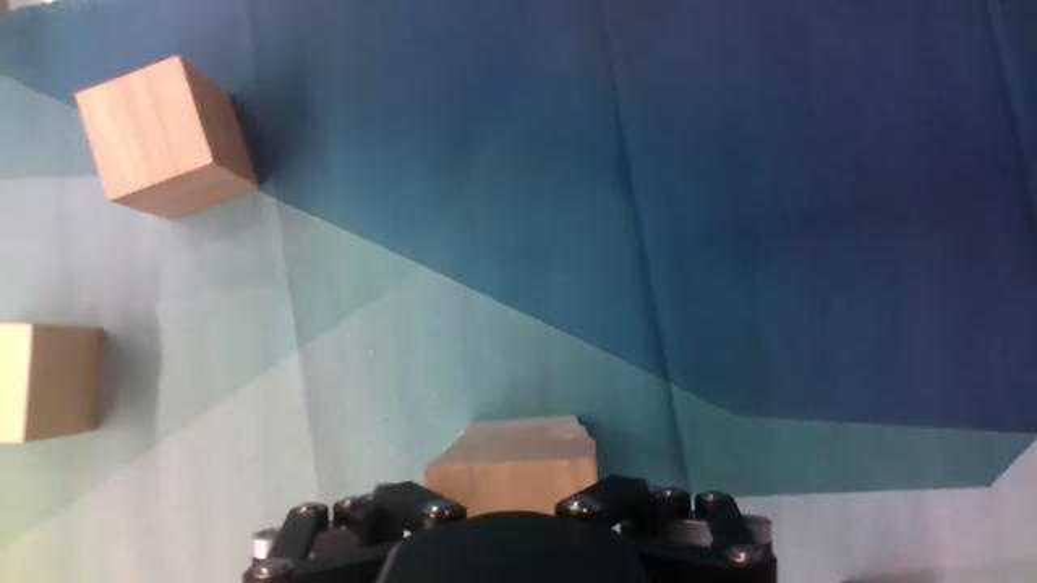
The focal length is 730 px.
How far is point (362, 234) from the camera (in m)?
0.428
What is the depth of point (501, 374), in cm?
41.8
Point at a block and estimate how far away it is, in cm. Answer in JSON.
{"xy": [159, 120], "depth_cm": 37.6}
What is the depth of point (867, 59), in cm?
42.3
